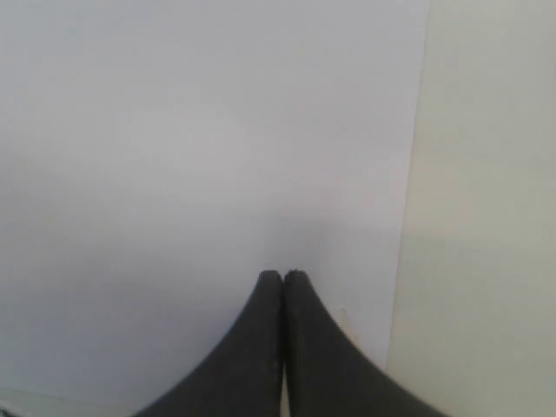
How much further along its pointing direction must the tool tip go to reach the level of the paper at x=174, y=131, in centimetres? 4.6 centimetres
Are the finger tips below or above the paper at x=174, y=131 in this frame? Below
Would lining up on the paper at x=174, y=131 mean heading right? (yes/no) No
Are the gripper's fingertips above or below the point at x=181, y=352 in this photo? Above
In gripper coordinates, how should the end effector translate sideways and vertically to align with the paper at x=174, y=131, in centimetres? 3.8 centimetres to the left; 3.9 centimetres up
